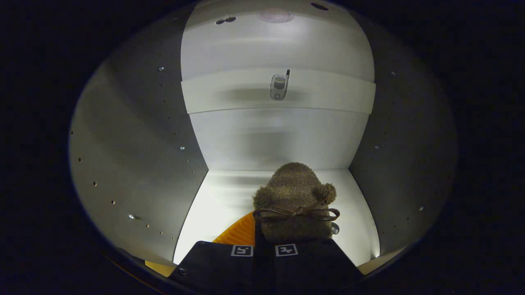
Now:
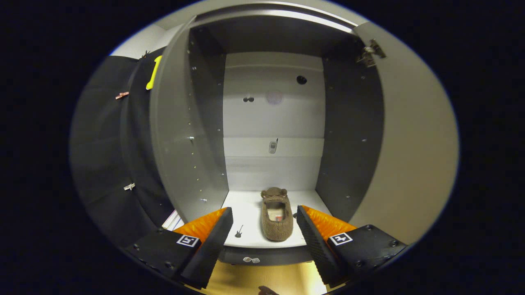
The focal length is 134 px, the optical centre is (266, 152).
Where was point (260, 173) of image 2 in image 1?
[257, 139]
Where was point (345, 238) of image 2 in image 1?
on the gripper
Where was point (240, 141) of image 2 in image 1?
[212, 80]
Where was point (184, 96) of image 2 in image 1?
out of view
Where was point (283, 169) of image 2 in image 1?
[300, 132]
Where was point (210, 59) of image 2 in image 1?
out of view
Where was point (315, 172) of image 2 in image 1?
[354, 140]
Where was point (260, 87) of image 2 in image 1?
[248, 5]
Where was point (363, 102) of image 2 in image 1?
out of view
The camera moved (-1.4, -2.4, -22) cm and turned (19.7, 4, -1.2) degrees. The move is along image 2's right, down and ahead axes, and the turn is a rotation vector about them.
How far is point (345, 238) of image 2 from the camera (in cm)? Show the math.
Same point in image 1: it moves with the camera, so can't triangulate
Depth by eye ≈ 6.0 cm
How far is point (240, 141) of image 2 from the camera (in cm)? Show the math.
Same point in image 1: (212, 80)
Lens distortion: too large to triangulate
Depth by eye ≈ 41.7 cm
